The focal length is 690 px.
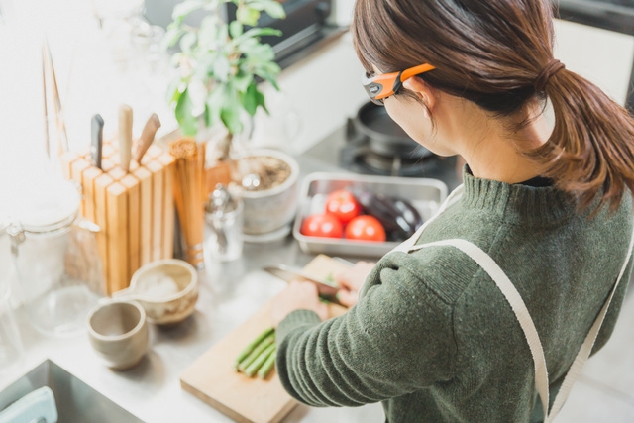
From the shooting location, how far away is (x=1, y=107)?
3.82ft

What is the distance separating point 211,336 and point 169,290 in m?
0.11

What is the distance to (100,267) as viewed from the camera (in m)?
1.19

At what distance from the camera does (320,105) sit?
1.94 m

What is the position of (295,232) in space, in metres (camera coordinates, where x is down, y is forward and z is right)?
(0.04, 1.36, -0.04)

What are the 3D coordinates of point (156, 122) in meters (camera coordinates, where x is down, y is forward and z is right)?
(-0.14, 1.11, -0.26)

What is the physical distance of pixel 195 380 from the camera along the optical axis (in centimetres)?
105

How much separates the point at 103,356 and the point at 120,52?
555mm

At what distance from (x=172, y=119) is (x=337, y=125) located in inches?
28.9

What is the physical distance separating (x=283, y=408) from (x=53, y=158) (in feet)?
1.96

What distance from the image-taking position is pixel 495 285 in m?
0.71

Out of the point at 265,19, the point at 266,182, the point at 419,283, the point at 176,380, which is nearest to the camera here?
the point at 419,283

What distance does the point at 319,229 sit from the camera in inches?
53.6

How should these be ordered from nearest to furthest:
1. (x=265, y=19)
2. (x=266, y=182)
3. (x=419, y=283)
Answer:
(x=419, y=283)
(x=266, y=182)
(x=265, y=19)

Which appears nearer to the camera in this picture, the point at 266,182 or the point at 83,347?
the point at 83,347

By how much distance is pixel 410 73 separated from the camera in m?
0.71

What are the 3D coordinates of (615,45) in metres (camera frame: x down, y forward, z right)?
(-0.46, 1.91, 0.83)

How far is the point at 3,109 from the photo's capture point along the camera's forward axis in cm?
117

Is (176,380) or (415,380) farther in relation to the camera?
(176,380)

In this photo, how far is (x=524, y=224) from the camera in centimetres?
73

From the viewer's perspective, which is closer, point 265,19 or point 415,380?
point 415,380

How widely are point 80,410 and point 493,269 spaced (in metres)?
0.76

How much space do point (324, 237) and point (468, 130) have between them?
0.64m
